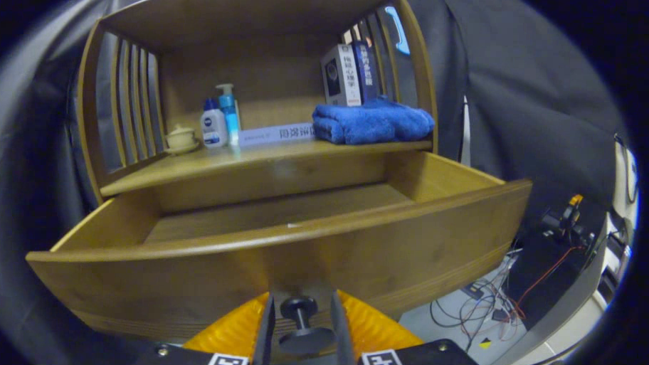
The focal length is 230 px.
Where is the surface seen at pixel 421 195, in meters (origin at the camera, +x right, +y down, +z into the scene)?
(0.154, 0.020, 0.347)

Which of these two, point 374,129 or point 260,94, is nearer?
point 374,129

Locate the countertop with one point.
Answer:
(240, 160)

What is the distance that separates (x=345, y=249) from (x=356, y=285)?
0.119 feet

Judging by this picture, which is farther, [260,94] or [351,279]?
[260,94]

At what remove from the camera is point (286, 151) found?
0.949 feet

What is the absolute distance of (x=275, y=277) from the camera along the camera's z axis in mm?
117

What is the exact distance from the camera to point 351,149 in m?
0.29

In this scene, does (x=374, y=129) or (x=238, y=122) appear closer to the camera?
(x=374, y=129)

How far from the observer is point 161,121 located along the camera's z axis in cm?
46.1

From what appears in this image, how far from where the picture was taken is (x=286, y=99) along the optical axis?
59.7cm

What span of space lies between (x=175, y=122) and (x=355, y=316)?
2.131ft

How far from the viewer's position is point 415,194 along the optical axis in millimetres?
362

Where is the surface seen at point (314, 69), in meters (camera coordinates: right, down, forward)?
(-0.021, -0.370, 0.589)

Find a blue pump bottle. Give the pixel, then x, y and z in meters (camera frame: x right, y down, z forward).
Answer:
(228, 110), at (-0.214, -0.195, 0.480)

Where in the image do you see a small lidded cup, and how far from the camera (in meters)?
(181, 138), 0.428 meters

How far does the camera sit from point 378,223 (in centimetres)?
12.4

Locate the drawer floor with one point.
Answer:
[275,213]

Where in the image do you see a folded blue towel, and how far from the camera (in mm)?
(371, 122), 296 mm

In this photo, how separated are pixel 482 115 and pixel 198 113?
3.737 ft

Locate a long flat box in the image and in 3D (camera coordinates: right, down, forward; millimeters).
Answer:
(275,134), at (-92, -110, 439)

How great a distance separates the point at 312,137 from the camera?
438 mm

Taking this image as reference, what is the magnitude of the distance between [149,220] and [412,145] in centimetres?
42.8
